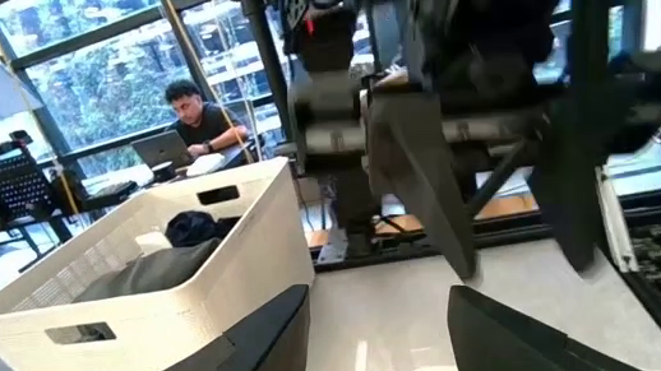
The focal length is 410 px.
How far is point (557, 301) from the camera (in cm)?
54.6
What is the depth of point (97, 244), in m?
0.619
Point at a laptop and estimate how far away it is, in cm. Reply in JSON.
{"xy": [158, 148], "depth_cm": 229.8}
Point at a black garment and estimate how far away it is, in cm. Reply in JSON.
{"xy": [213, 126], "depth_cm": 250.4}
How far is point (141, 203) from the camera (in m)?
0.722
